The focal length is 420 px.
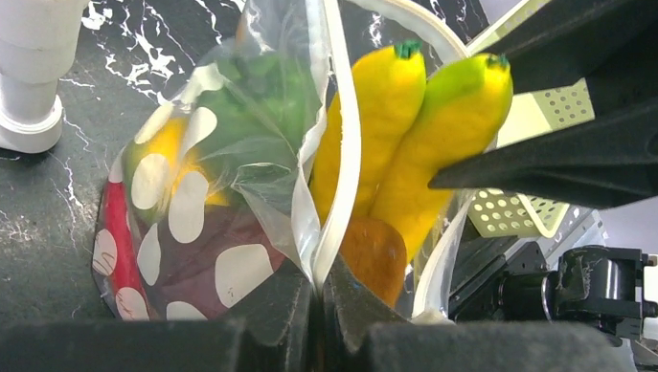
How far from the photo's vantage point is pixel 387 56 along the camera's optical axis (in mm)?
133

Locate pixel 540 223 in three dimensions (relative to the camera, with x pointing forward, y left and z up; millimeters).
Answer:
(419, -214, -38)

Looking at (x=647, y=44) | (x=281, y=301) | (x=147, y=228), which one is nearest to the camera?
(x=281, y=301)

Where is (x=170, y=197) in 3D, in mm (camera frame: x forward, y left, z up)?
(187, 72, -5)

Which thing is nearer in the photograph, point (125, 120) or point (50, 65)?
point (50, 65)

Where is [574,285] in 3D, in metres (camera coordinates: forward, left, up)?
(0.388, -0.232, -0.094)

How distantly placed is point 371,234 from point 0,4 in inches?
5.85

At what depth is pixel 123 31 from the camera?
1.023ft

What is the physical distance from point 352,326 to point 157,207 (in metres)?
0.149

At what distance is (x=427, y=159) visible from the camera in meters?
0.160

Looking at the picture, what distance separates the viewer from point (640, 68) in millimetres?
155

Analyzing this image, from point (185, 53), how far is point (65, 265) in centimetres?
18.4

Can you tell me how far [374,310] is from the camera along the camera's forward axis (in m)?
0.084

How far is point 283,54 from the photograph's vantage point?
0.545ft

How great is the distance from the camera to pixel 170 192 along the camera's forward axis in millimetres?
189

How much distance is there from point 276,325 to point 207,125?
13.3cm

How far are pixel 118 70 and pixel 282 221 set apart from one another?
0.241 meters

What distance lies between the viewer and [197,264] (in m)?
0.163

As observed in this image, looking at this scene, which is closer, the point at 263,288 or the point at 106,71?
the point at 263,288

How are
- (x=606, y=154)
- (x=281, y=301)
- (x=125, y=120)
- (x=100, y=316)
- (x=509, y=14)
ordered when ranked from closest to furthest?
(x=281, y=301)
(x=606, y=154)
(x=100, y=316)
(x=125, y=120)
(x=509, y=14)

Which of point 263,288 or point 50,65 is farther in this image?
point 50,65

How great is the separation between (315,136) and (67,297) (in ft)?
0.695

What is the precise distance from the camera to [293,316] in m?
0.080
